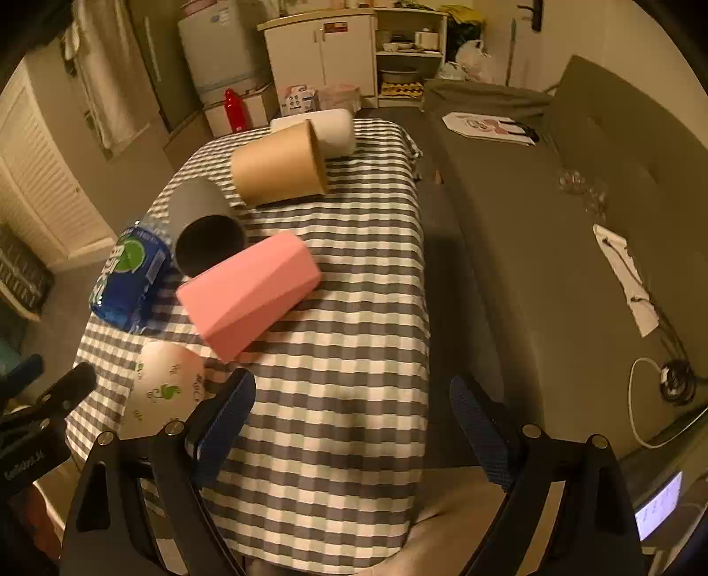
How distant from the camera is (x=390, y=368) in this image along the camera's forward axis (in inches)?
7.19

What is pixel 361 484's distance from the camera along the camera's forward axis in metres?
0.143

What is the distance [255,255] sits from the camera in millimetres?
180

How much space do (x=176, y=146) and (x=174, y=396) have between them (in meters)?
1.847

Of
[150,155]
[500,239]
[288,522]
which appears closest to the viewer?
[288,522]

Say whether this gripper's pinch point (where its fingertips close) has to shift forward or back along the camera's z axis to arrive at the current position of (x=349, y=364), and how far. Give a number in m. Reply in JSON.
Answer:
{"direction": "forward", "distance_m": 0.058}

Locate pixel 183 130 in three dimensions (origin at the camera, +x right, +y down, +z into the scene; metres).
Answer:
(-1.143, -1.118, 1.311)

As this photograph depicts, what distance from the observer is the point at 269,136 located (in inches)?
9.37

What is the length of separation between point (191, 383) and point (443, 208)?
3.535ft

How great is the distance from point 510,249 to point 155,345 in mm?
602

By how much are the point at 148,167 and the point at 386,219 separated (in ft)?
5.043

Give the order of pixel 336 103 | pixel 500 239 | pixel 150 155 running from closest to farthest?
pixel 500 239
pixel 150 155
pixel 336 103

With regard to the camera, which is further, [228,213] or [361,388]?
[228,213]

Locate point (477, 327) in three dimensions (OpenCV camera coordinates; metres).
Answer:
(0.360, 0.087, 0.741)

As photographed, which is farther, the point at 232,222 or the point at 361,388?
the point at 232,222

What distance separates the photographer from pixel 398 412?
16.6 centimetres

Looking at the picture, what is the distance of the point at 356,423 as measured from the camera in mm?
165

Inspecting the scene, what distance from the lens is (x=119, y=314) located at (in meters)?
0.187

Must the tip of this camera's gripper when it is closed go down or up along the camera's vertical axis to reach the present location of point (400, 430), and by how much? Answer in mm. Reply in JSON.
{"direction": "down", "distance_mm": 49}

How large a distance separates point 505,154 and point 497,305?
541 millimetres

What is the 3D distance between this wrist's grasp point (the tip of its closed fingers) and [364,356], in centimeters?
6.0

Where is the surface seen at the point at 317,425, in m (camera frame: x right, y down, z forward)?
(-0.025, 0.085, 0.167)

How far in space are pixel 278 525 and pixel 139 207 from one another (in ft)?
5.022

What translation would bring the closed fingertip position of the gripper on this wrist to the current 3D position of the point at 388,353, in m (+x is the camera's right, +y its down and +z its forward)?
(0.023, 0.003, 0.059)

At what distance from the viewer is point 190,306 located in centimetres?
15.1

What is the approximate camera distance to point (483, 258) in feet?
1.896
